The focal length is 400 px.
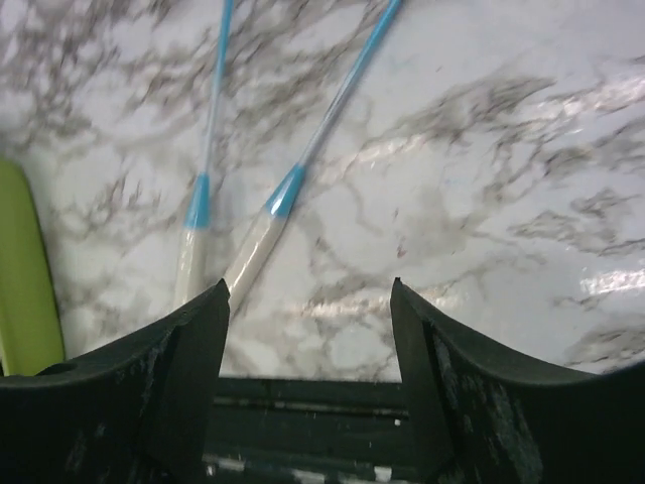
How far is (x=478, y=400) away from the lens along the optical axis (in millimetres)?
68

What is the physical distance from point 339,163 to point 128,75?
0.257 meters

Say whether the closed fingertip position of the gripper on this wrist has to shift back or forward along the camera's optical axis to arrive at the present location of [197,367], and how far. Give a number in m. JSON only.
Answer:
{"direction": "back", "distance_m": 0.036}

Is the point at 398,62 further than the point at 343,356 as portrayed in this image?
No

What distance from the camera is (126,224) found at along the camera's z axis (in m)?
0.444

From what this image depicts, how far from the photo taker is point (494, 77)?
0.875ft

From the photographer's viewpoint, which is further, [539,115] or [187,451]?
[539,115]

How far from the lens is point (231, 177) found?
1.220ft

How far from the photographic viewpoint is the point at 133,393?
76 millimetres

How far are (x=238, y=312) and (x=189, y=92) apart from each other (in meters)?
0.218

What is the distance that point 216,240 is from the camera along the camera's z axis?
0.391 metres

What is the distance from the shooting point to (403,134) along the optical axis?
299 millimetres

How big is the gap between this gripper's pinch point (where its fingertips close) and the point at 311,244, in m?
0.199

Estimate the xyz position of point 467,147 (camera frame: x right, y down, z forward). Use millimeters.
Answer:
(101, -69, 281)

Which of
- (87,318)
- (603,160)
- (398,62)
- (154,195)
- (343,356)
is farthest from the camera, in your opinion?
(87,318)

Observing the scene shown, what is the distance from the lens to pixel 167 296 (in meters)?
0.433

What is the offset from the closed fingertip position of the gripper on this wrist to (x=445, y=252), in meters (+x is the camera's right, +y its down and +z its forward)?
(0.097, -0.013, 0.150)

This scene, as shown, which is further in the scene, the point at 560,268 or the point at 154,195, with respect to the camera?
the point at 154,195

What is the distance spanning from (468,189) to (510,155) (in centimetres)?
3.5

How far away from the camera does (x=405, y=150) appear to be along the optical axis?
0.984 ft

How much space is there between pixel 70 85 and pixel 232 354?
35.8 centimetres

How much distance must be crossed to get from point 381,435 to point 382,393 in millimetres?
40

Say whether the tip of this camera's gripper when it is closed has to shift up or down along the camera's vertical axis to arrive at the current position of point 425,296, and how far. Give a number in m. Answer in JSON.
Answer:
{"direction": "down", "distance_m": 0.022}

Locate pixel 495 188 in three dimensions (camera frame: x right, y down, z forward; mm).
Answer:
(120, -39, 277)

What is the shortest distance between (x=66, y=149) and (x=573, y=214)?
52.8 cm

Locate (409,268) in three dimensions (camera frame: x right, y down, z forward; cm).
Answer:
(6.7, 1.9, 31.3)

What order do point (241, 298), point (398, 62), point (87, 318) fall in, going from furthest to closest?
point (87, 318)
point (241, 298)
point (398, 62)
